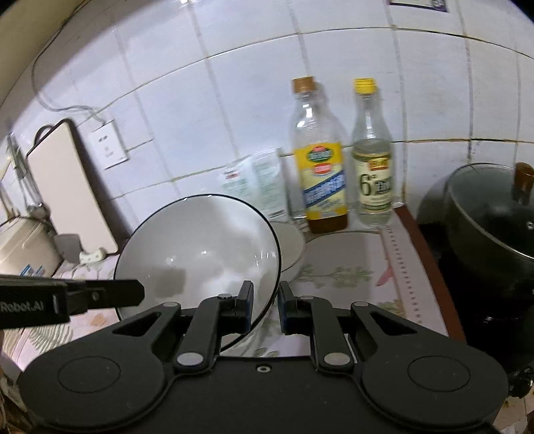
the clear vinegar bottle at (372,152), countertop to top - 23.7 cm
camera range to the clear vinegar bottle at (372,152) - 33.7 cm
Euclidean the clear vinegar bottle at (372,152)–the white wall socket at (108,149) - 51.6 cm
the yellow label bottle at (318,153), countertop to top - 24.7 cm
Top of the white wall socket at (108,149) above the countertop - 28.8 cm
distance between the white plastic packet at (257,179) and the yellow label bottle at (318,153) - 12.3 cm
